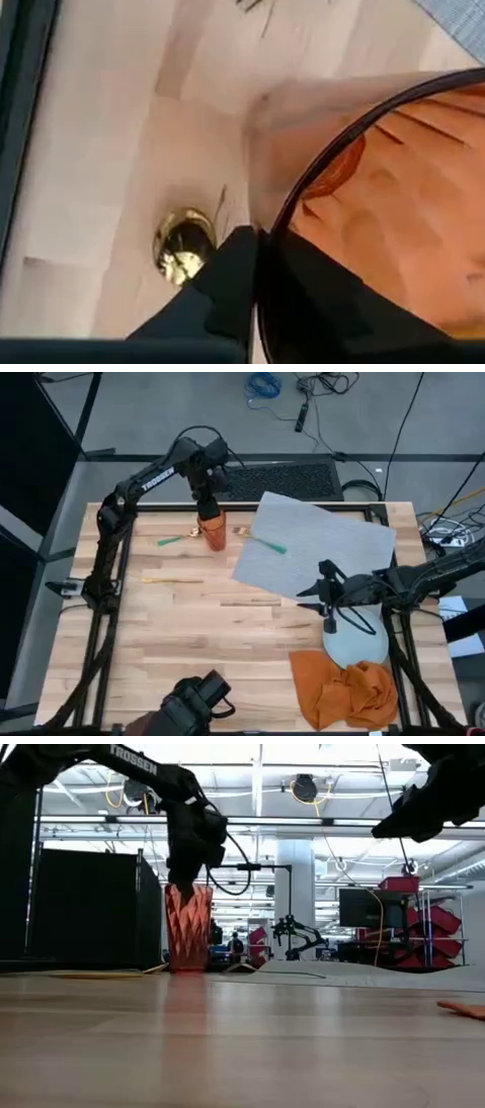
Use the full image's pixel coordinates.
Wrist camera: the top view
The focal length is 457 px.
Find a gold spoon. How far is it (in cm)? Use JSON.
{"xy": [182, 248], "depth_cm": 23.5}
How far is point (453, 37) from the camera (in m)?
0.237
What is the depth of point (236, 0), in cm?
22.0
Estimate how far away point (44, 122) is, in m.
0.223
